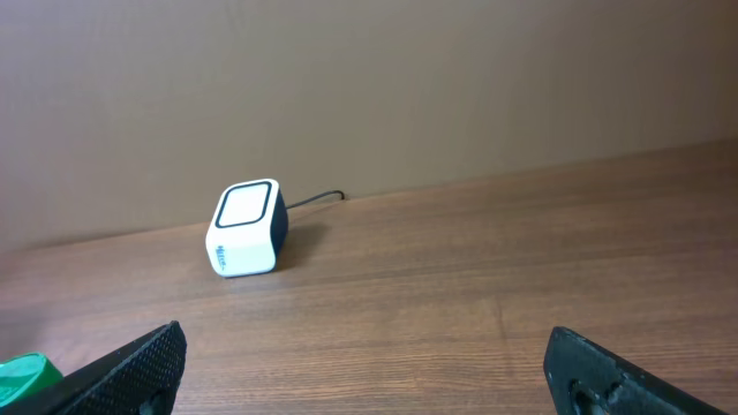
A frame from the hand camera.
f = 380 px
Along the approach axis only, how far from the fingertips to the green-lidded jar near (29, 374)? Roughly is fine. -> The green-lidded jar near (29, 374): 5in.
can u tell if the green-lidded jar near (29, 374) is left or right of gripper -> From what I can see, left.
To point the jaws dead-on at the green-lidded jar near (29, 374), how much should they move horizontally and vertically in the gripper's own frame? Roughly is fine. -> You'd move 10in left and 6in down.
